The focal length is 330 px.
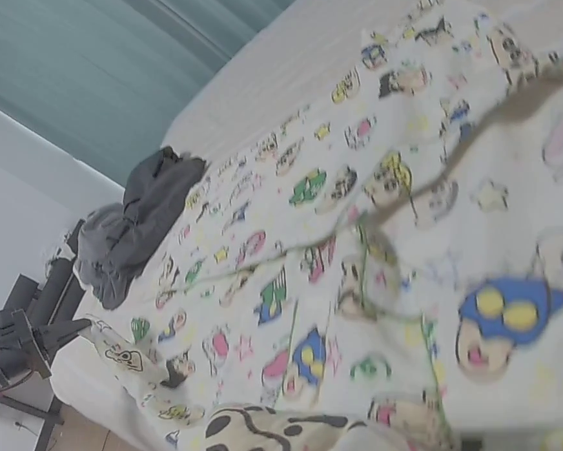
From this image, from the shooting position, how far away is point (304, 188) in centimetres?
36.5

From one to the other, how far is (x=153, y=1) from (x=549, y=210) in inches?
76.46

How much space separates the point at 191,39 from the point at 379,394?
1.948 meters

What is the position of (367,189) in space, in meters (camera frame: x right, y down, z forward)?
(0.064, -0.027, 0.252)

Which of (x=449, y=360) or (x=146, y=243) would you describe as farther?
(x=146, y=243)

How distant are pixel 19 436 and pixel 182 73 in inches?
111.35

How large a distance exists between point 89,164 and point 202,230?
2.588 meters

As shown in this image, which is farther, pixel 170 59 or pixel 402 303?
pixel 170 59

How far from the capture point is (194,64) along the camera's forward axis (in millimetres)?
1802

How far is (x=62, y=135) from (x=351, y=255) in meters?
2.824

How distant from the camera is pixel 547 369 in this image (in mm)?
108

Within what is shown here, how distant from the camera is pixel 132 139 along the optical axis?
7.539 feet

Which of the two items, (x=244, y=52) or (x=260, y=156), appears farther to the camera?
(x=244, y=52)

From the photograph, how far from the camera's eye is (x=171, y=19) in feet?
5.230

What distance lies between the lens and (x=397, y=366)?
15.6 centimetres

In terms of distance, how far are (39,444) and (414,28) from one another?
309.6 cm

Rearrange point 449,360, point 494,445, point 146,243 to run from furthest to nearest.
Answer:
point 146,243 → point 449,360 → point 494,445

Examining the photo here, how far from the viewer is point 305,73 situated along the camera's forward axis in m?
0.584

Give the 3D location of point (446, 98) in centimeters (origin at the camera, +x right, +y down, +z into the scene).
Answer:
(13.3, -10.5, 25.7)

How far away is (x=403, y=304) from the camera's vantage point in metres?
0.183

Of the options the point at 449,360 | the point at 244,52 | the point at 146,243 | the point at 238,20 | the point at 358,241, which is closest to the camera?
the point at 449,360

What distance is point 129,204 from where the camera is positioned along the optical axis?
2.604ft

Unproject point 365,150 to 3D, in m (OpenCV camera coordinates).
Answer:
(0.076, -0.068, 0.302)
